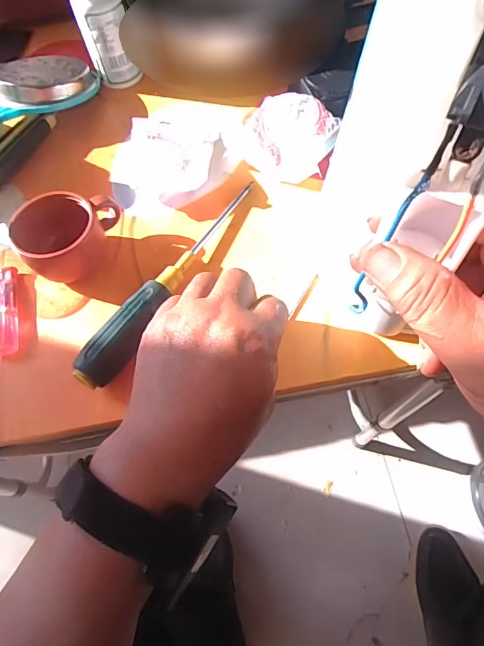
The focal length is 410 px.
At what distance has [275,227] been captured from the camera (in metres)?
0.366

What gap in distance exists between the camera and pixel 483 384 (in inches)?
5.97

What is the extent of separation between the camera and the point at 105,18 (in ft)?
1.298

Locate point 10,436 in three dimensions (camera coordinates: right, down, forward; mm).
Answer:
(-163, 80, 291)

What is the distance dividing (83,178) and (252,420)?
11.62 inches

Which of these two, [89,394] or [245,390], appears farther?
[89,394]

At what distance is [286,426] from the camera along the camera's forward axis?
31.68 inches

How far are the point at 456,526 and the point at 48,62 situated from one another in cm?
87.9

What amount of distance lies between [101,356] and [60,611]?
146 millimetres

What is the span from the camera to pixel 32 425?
0.297 meters

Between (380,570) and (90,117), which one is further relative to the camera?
(380,570)

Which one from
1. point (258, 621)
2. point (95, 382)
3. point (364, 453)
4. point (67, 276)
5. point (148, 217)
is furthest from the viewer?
point (364, 453)

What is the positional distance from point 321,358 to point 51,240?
236mm

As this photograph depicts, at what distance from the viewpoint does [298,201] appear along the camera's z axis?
1.226ft

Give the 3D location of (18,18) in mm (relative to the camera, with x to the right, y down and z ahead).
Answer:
(-268, -364, 495)

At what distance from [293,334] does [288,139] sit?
0.628ft

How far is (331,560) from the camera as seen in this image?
0.709 m

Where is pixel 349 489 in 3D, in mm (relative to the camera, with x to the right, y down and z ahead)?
(196, 304, 758)

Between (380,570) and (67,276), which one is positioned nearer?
(67,276)

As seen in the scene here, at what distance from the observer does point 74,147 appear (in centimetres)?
42.2

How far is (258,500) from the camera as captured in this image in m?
0.754

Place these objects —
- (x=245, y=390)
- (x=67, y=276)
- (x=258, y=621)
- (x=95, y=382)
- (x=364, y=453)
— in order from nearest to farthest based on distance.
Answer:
(x=245, y=390)
(x=95, y=382)
(x=67, y=276)
(x=258, y=621)
(x=364, y=453)
